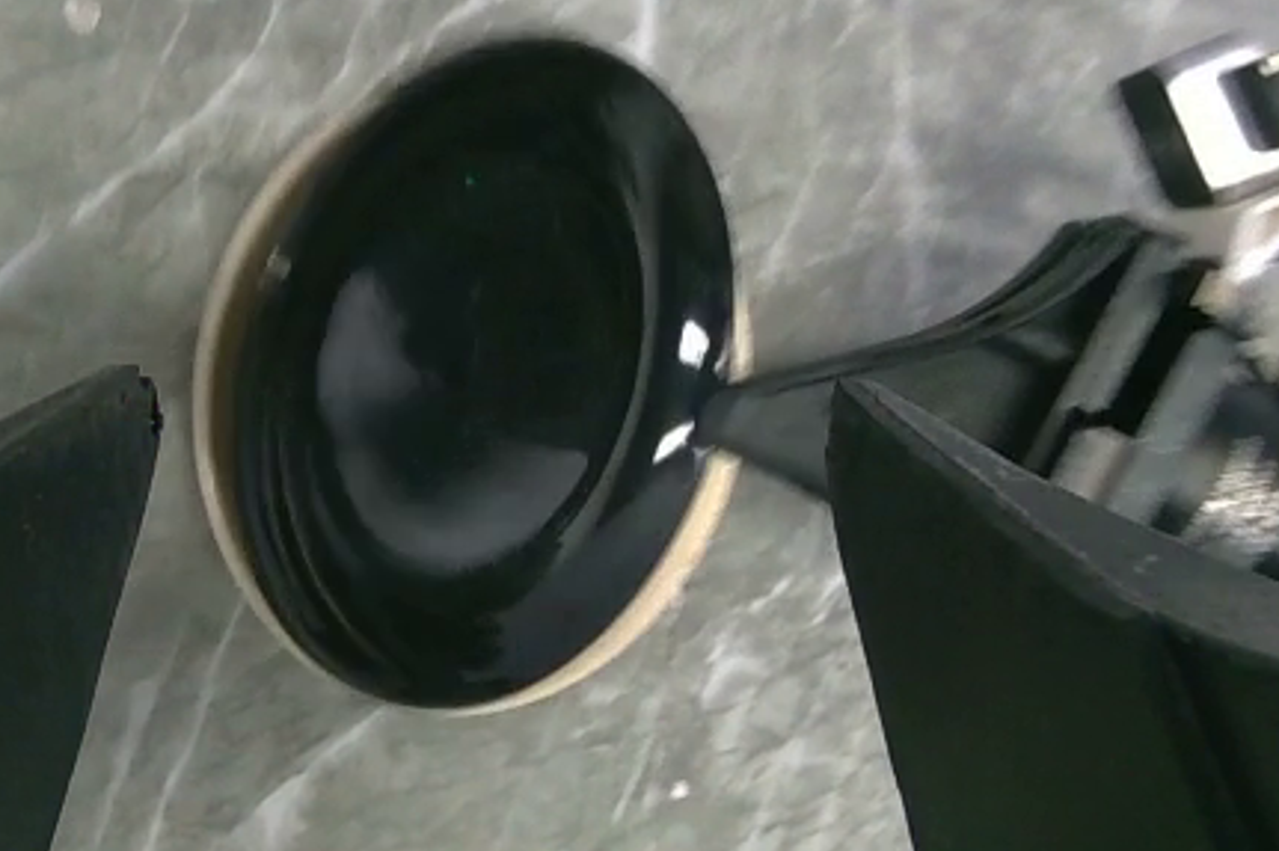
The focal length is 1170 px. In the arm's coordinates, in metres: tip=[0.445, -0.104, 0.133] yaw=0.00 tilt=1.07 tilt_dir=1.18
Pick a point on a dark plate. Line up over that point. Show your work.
Dark plate: pixel (485, 351)
Going straight down, the gripper lands at: (203, 372)
Error right in the picture ~ 0.065 m
Error up in the picture ~ 0.004 m
Picture right, in the arm's axes = (cos(yaw), sin(yaw)) = (cos(0.00), sin(0.00)) = (1.000, 0.000)
Picture up, in the arm's axes = (-sin(yaw), cos(yaw)) = (0.000, 1.000)
Move = error right * picture right + error up * picture up = 0.065 * (1.000, 0.000) + 0.004 * (0.000, 1.000) = (0.065, 0.004) m
Target = tip + move = (0.445, -0.104) + (0.065, 0.004) = (0.510, -0.100) m
Length of the move = sqrt(0.065**2 + 0.004**2) = 0.065 m
Lined up before the move (within 0.02 m)? 0.065 >= 0.02, so no
